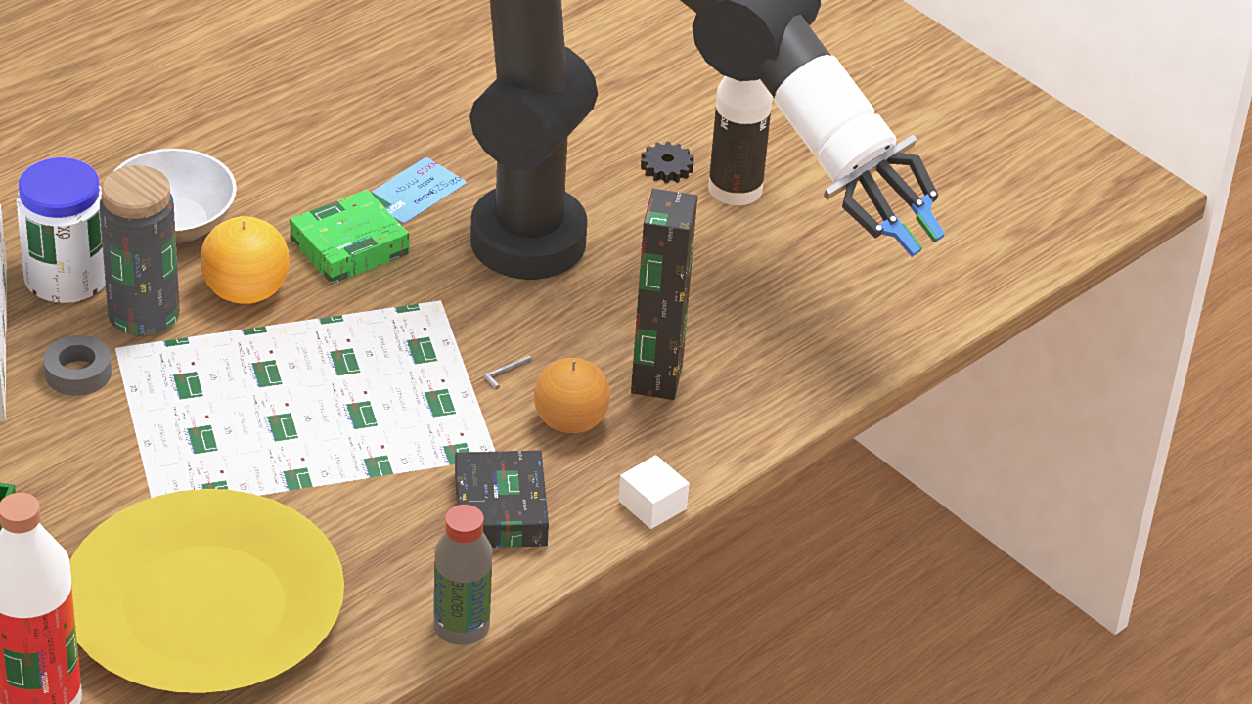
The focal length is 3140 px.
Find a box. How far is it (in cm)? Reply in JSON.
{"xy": [349, 237], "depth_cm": 288.2}
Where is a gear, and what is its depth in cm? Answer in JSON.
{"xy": [667, 162], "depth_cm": 301.2}
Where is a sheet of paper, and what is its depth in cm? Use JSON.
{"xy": [302, 402], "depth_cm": 275.3}
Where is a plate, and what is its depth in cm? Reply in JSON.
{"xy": [204, 591], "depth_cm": 257.5}
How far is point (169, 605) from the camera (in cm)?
256.1
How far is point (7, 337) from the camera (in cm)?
279.5
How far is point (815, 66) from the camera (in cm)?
270.2
